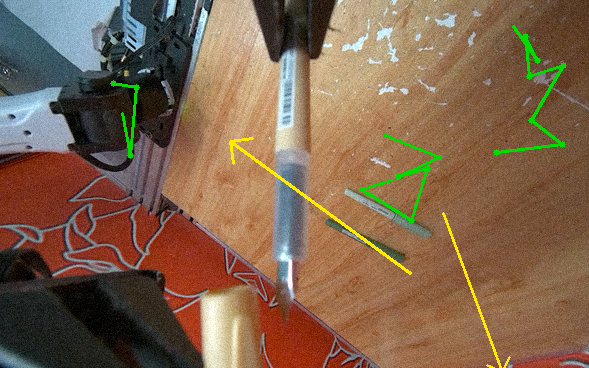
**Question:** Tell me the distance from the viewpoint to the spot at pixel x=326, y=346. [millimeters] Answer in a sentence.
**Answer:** Measured from the camera, the spot at pixel x=326, y=346 is 640mm away.

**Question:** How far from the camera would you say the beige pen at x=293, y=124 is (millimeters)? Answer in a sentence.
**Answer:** Along the camera's viewing axis, the beige pen at x=293, y=124 is 73mm out.

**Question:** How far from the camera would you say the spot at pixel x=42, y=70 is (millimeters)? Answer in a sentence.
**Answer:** From the lens, the spot at pixel x=42, y=70 is about 500mm away.

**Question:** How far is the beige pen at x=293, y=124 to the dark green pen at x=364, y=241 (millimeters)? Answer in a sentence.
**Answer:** The 3D distance between the beige pen at x=293, y=124 and the dark green pen at x=364, y=241 comes to 369mm.

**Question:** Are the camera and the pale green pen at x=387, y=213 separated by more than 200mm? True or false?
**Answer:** true

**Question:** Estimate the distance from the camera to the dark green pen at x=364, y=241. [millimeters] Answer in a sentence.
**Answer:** The dark green pen at x=364, y=241 sits 406mm from the camera.

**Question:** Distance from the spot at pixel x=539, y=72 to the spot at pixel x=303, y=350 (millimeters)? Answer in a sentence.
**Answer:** The 3D distance between the spot at pixel x=303, y=350 and the spot at pixel x=539, y=72 comes to 648mm.

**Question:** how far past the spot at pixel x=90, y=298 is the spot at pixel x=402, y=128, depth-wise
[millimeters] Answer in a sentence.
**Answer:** The additional distance from the camera to the spot at pixel x=402, y=128, beyond the spot at pixel x=90, y=298, is 226mm.

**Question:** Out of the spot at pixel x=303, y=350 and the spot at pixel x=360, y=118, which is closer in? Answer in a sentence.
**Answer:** Of the spot at pixel x=303, y=350 and the spot at pixel x=360, y=118, the shallower in depth is the spot at pixel x=360, y=118.

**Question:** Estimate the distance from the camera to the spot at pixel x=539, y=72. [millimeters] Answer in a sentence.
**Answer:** From the viewpoint of this photo, the spot at pixel x=539, y=72 is 237mm away.

